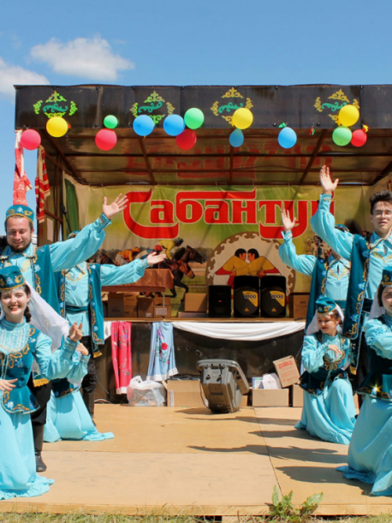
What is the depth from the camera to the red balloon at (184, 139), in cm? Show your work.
Edges: (187, 128), (187, 150)
True span across the view ~ 27.4 cm
Apparent span = 150 - 128 = 22 px
Focal length ~ 610 px
Depth = focal length * true span / apparent span = 610 * 27.4 / 22 = 759.7 cm
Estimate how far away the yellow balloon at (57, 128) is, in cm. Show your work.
Edges: (46, 126), (68, 126)
True span across the view ~ 26.1 cm
Apparent span = 68 - 46 = 22 px
Depth = focal length * true span / apparent span = 610 * 26.1 / 22 = 723.7 cm
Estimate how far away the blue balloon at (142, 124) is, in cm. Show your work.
Edges: (132, 125), (154, 125)
True span across the view ~ 25.8 cm
Apparent span = 154 - 132 = 22 px
Depth = focal length * true span / apparent span = 610 * 25.8 / 22 = 715.4 cm
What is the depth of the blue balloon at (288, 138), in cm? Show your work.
Edges: (287, 126), (287, 148)
True span across the view ~ 26.4 cm
Apparent span = 148 - 126 = 22 px
Depth = focal length * true span / apparent span = 610 * 26.4 / 22 = 732.0 cm
